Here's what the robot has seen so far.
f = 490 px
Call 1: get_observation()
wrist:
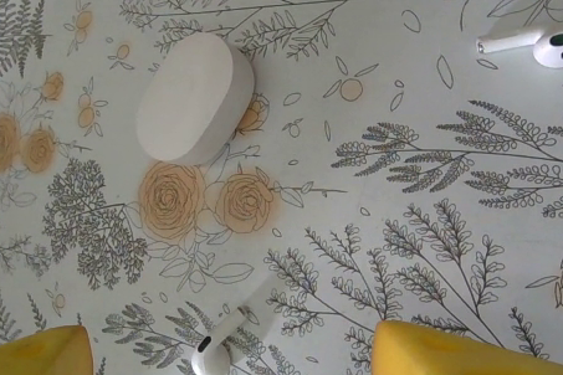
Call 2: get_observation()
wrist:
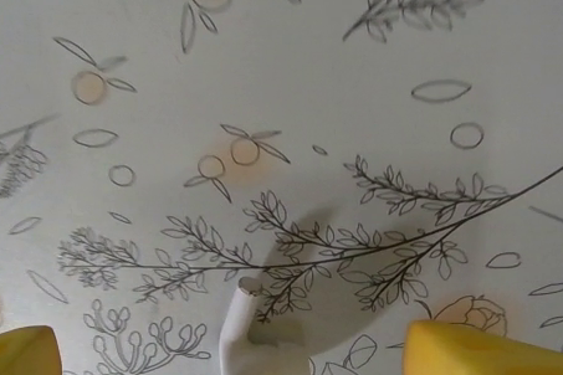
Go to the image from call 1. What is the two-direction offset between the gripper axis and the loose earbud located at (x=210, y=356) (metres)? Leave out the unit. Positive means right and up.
-0.007, -0.084
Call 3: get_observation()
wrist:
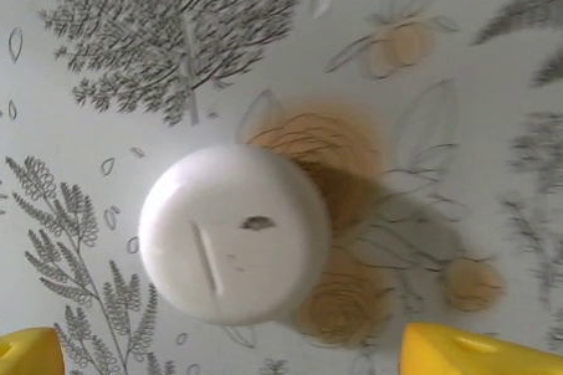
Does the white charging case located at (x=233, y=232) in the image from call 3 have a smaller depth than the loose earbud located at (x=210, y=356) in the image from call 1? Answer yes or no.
yes
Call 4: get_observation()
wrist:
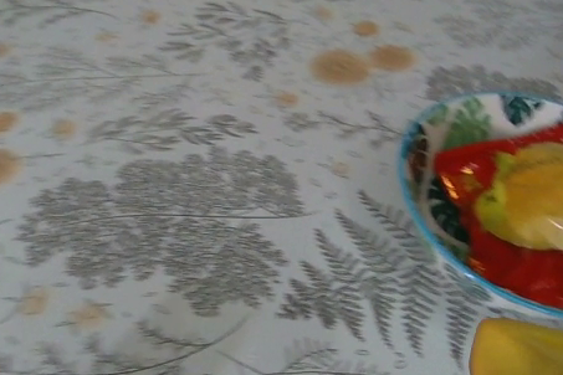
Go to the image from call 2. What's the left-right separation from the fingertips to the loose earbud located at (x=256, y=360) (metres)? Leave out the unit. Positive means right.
+0.007
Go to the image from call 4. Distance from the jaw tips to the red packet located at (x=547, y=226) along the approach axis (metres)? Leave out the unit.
0.095
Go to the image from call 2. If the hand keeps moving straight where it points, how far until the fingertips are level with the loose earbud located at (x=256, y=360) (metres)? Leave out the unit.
0.019
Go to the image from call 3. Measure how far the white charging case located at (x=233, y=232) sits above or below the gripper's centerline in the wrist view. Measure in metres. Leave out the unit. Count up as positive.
+0.008
